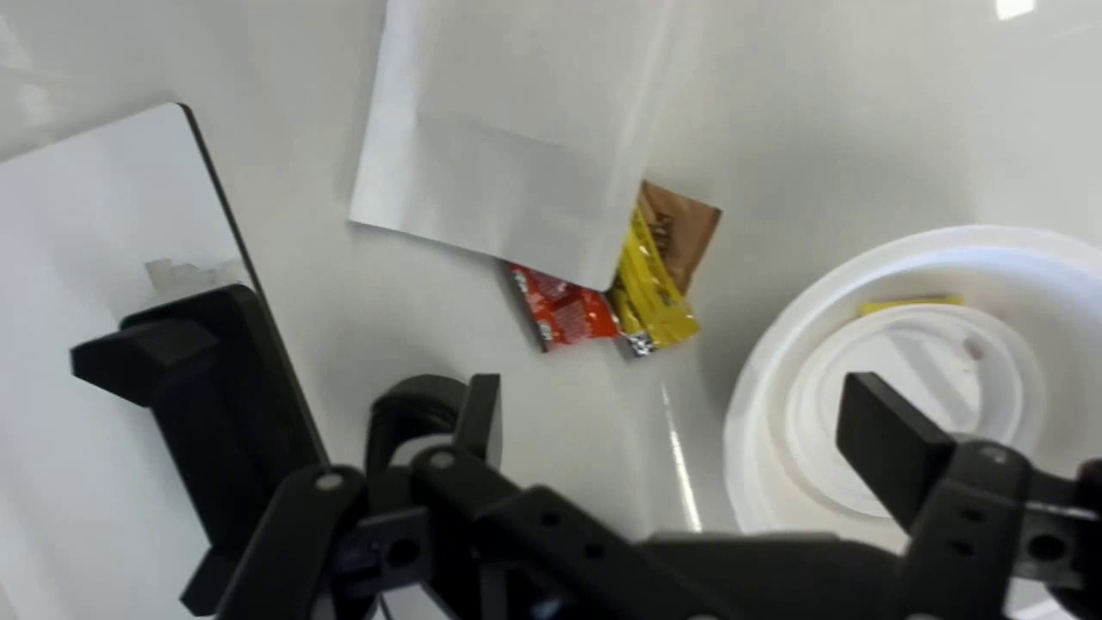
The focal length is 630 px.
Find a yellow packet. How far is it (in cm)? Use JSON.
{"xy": [652, 308], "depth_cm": 25.6}
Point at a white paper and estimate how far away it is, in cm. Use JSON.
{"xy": [518, 93], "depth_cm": 24.3}
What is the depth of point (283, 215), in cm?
27.6
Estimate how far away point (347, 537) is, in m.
0.10
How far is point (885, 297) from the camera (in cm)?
25.2
